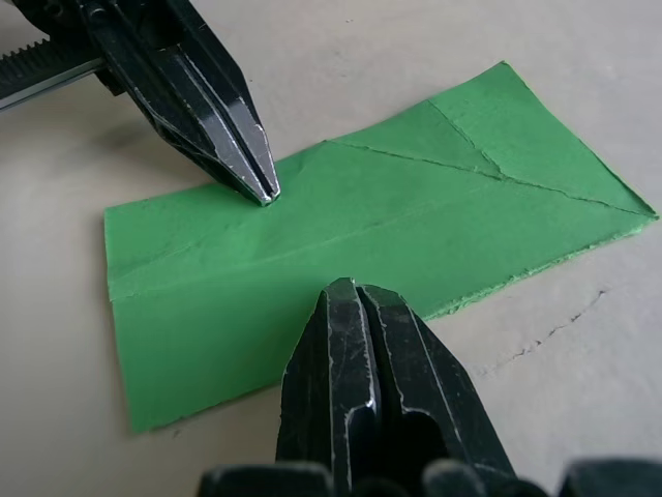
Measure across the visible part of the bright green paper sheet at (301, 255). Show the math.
Actual span ≈ 15.0 cm
Edge pixels: (115, 324), (587, 149)
Apparent span = √((587 − 115)² + (324 − 149)²) = 503 px
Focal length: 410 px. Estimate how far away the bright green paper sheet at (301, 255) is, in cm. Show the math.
Distance from the camera = focal length × actual span / apparent span = 410 × 15.0 / 503 = 12.2 cm
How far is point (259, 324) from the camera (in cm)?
10.5
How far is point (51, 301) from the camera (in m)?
0.116
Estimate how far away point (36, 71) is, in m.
0.120
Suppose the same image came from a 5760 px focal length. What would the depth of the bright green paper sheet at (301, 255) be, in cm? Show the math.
Distance from the camera = focal length × actual span / apparent span = 5760 × 15.0 / 503 = 171.8 cm
